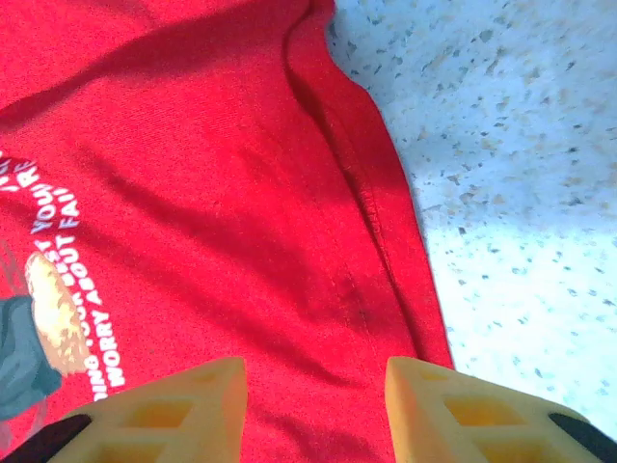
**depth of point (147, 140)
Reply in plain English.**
0.147 m from the camera.

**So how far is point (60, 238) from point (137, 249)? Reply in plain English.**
Somewhere around 0.040 m.

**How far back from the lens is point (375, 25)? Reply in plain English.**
The camera is 0.121 m from point (375, 25).

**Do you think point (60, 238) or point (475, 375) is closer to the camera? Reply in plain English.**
Pretty sure it's point (475, 375).

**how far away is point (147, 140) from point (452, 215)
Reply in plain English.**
About 0.117 m apart.

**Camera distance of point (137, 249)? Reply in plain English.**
About 0.160 m from the camera.

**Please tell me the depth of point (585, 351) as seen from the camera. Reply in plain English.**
0.119 m, roughly.

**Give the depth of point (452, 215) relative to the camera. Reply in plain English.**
Approximately 0.124 m.

